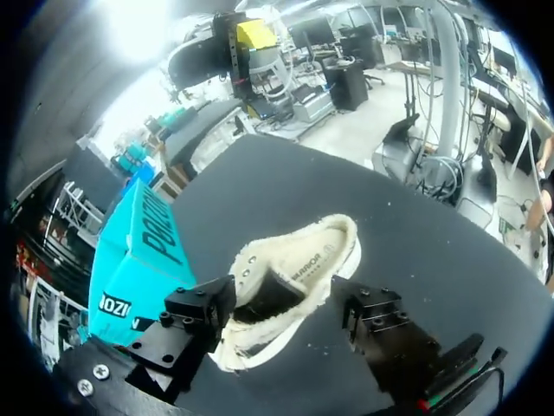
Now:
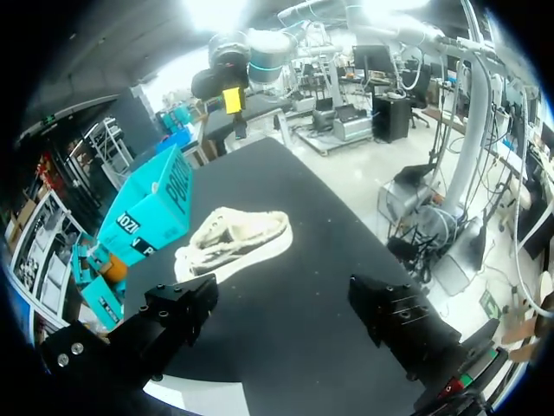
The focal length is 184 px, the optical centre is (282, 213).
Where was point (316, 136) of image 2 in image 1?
[280, 127]
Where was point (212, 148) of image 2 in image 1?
[179, 175]
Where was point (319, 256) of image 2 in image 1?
[404, 253]
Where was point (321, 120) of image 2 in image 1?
[279, 110]
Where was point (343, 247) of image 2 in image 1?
[421, 229]
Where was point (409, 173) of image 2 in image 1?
[397, 131]
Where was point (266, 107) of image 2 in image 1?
[224, 110]
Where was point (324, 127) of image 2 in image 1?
[284, 116]
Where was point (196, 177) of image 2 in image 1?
[177, 210]
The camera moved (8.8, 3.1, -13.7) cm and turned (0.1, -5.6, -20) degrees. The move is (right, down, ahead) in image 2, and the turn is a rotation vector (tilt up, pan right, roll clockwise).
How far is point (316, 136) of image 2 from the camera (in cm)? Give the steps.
Match in image 1: (280, 127)
Lens distortion: too large to triangulate
Depth by eye ≈ 209.1 cm
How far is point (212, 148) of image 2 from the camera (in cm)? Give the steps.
Match in image 1: (179, 175)
Lens distortion: too large to triangulate
Depth by eye ≈ 139.4 cm
